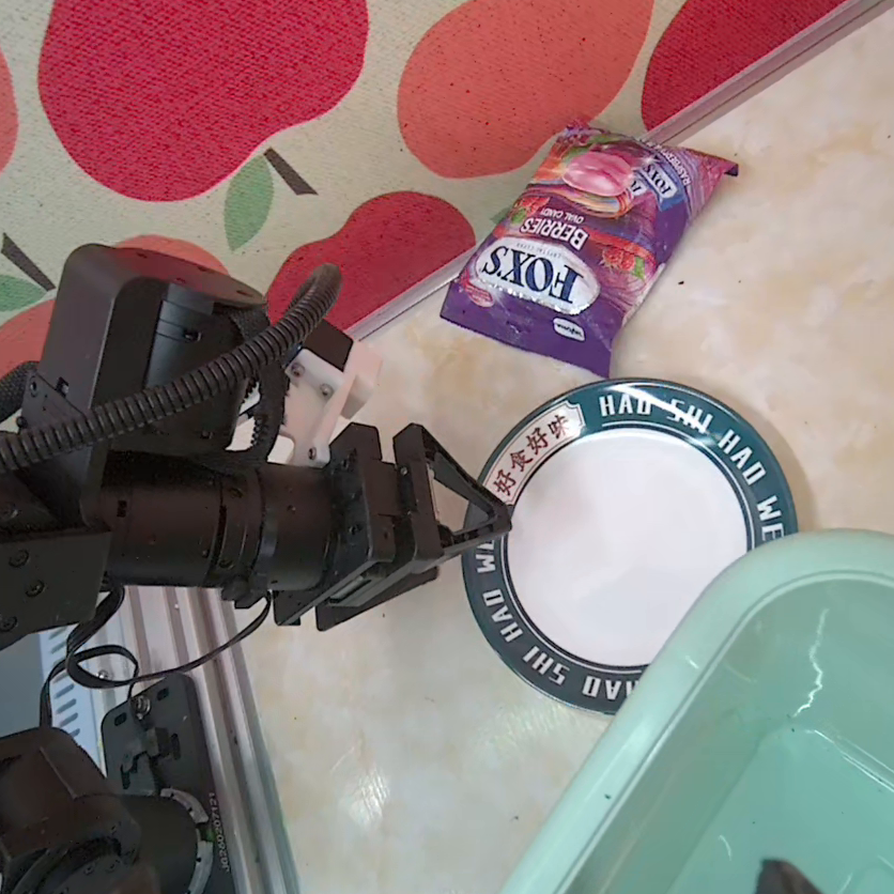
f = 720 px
Planning a pinch grasp: is the candy bag narrower than the 250 millimetres finger gap? Write 1 for yes and 0 for no.
1
